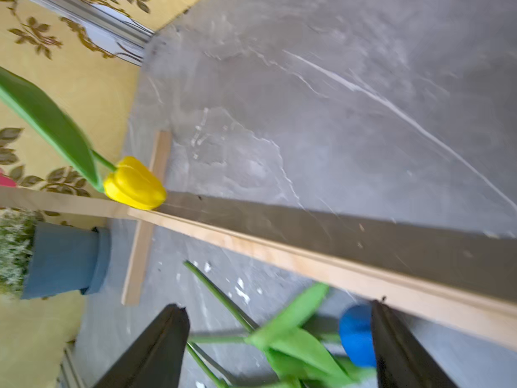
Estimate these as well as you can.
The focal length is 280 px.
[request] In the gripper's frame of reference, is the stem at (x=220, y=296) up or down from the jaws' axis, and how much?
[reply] 0.190 meters down.
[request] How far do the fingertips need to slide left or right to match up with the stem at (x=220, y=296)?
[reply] 0.058 meters left.
